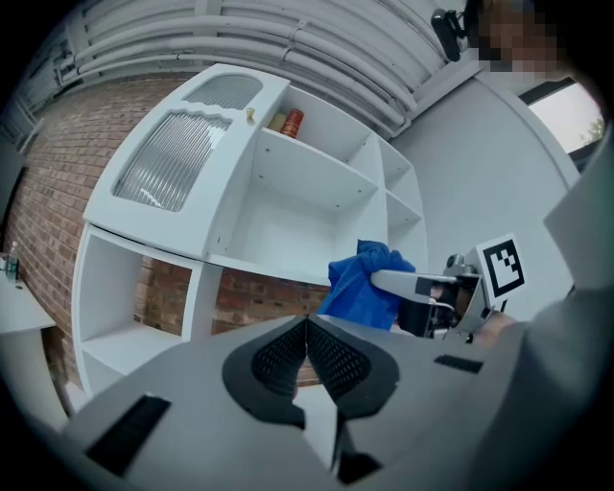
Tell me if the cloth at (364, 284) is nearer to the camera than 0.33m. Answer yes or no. yes
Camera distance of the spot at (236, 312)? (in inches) 18.3in
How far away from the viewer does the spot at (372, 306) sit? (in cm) 17.0cm
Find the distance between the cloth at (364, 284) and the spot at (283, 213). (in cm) 42.7cm
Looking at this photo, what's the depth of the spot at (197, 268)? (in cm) 20.0cm
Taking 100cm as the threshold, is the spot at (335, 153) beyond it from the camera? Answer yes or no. no
